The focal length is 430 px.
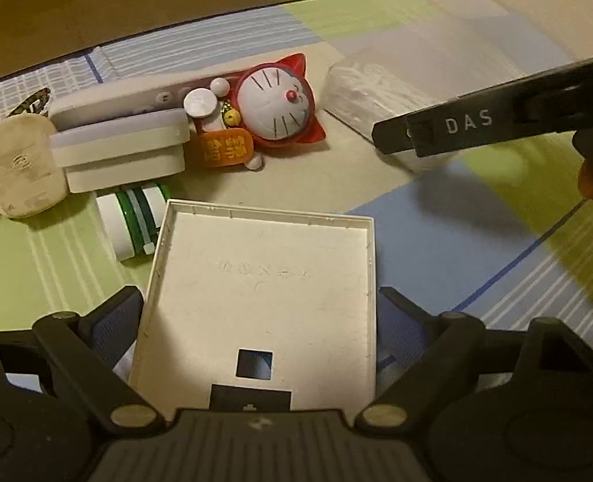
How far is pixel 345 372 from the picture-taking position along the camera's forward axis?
0.474ft

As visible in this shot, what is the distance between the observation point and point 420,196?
240mm

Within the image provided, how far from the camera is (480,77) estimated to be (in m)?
0.326

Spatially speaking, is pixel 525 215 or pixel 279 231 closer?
pixel 279 231

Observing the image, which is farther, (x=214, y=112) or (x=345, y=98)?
(x=345, y=98)

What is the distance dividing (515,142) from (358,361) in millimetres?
228

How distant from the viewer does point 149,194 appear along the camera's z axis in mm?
180

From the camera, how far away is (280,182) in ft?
0.757

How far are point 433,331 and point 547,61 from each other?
411 mm

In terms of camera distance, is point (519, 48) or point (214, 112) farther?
point (519, 48)

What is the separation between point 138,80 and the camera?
20.8cm

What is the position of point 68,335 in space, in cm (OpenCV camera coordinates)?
(-5.1, 2.3, 8.6)

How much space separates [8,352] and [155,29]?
0.960 feet

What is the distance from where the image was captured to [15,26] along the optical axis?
0.721 ft

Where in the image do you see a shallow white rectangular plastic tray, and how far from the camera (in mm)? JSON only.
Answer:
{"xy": [261, 288], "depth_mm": 159}

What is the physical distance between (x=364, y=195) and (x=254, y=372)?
0.125 metres

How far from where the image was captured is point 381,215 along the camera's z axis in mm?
229

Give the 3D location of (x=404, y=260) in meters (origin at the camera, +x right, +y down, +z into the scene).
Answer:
(0.055, 0.011, 0.214)
